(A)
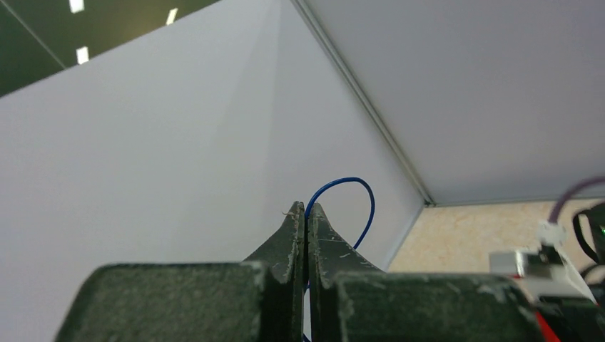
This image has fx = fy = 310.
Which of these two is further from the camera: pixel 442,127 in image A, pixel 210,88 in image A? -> pixel 442,127 in image A
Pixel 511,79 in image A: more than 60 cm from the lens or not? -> yep
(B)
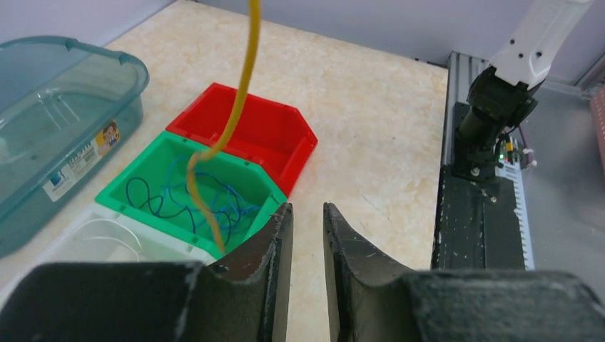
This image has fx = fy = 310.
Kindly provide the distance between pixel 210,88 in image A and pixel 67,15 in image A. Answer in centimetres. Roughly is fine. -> 50 cm
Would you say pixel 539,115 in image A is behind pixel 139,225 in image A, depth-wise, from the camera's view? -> yep
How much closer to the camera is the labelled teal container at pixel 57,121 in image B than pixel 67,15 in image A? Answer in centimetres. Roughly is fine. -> 37 cm
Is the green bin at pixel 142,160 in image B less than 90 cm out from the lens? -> yep
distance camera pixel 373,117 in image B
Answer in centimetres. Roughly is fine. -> 57 cm
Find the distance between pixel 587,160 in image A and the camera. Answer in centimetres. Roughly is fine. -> 76 cm
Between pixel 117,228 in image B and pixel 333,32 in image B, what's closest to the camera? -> pixel 117,228 in image B
